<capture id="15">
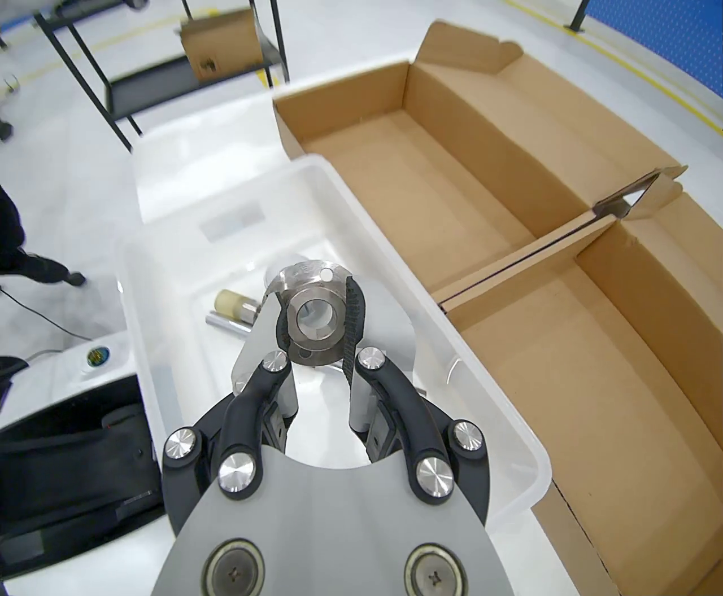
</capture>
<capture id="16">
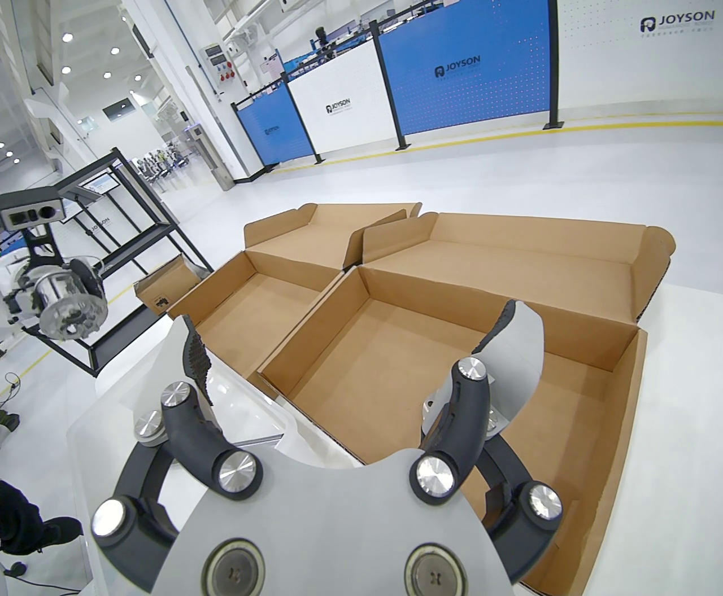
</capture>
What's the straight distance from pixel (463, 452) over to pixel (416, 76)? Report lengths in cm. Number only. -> 334.0
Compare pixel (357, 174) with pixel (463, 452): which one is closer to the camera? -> pixel (463, 452)
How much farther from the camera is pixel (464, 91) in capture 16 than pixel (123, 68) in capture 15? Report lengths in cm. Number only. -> 71.2
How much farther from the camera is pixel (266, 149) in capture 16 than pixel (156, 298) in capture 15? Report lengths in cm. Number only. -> 381.3
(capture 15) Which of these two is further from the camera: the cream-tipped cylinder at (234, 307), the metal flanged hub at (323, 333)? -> cream-tipped cylinder
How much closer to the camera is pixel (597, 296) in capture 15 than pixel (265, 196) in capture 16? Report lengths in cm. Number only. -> 309.9
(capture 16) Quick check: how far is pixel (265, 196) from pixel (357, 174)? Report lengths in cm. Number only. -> 125.2
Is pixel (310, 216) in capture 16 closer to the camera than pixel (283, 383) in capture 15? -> no
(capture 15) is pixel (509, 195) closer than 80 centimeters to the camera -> yes
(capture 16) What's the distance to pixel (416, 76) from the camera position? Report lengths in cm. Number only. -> 257.9
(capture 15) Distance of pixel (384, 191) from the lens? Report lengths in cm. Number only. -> 35.6
